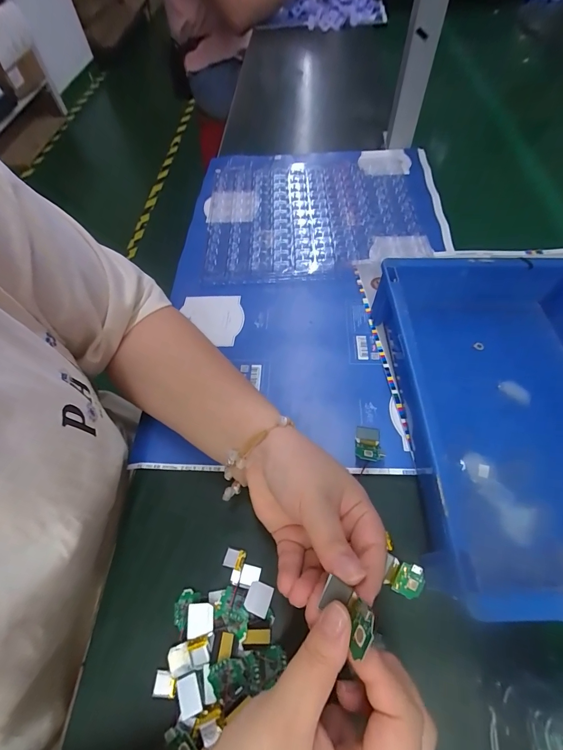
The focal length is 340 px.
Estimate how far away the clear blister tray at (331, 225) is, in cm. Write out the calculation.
Edge pixels: (206, 221), (431, 212)
True size ≈ 32.4 cm
Size in pixels = √((431 − 206)² + (221 − 212)²) = 225 px
Depth = focal length × true size ÷ size in pixels = 340 × 32.4 ÷ 225 = 49.0 cm
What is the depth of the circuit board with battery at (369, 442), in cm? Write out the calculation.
Edge pixels: (369, 427), (369, 462)
True size ≈ 3.2 cm
Size in pixels = 462 − 427 = 35 px
Depth = focal length × true size ÷ size in pixels = 340 × 3.2 ÷ 35 = 31.1 cm
